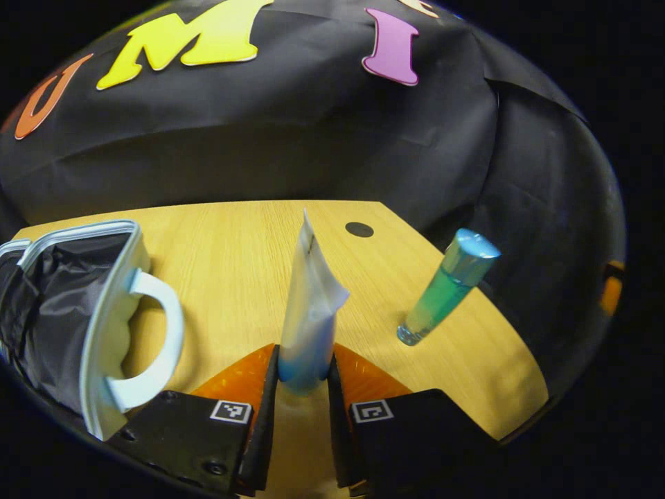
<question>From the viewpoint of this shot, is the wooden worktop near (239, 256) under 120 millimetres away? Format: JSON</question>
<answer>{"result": false}</answer>
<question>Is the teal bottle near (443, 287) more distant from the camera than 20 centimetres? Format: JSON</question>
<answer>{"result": false}</answer>
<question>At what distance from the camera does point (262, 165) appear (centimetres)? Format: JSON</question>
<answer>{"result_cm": 38.4}</answer>
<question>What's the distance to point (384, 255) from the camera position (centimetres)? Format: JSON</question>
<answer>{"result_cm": 33.4}</answer>
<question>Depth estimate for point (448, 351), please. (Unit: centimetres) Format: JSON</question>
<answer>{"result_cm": 19.7}</answer>
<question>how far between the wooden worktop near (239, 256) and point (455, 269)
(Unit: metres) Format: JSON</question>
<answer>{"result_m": 0.248}</answer>
